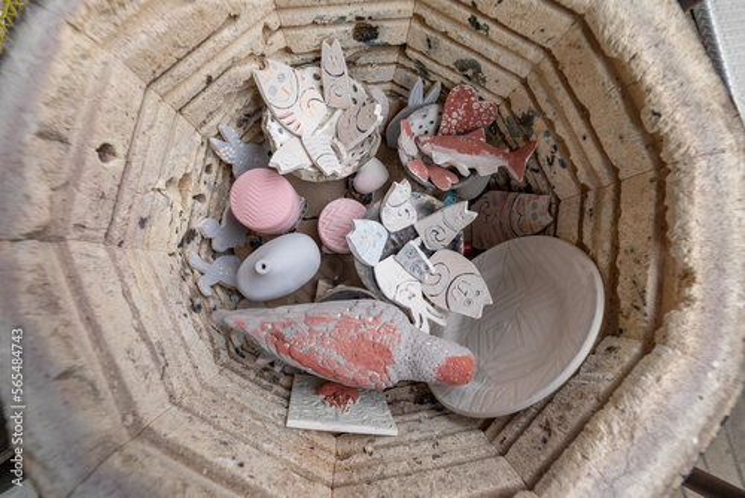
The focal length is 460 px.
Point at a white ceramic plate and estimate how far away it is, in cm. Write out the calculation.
Location: (526, 325)
Opposite edges: (474, 416), (572, 246)
Size in the image = sqrt((572 - 474)**2 + (416 - 246)**2) = 196 px
True size ~ 23.8 cm
Distance from the camera = focal length * true size / size in the image = 460 * 23.8 / 196 = 55.9 cm
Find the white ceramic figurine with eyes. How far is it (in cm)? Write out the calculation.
Location: (456, 285)
Opposite edges: (432, 255), (480, 316)
Size in the image = sqrt((480 - 432)**2 + (316 - 255)**2) = 78 px
True size ~ 9.9 cm
Distance from the camera = focal length * true size / size in the image = 460 * 9.9 / 78 = 58.4 cm
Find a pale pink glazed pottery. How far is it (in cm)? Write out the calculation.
Location: (265, 202)
Opposite edges: (233, 184), (295, 221)
Size in the image = sqrt((295 - 233)**2 + (221 - 184)**2) = 72 px
True size ~ 9.3 cm
Distance from the camera = focal length * true size / size in the image = 460 * 9.3 / 72 = 59.4 cm
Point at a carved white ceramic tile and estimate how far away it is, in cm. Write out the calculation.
Location: (337, 418)
Opposite edges: (289, 401), (395, 422)
Size in the image = sqrt((395 - 289)**2 + (422 - 401)**2) = 108 px
True size ~ 12.9 cm
Distance from the camera = focal length * true size / size in the image = 460 * 12.9 / 108 = 54.9 cm
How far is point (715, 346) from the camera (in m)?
0.43
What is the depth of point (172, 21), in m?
0.42
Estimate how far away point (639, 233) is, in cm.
48.1
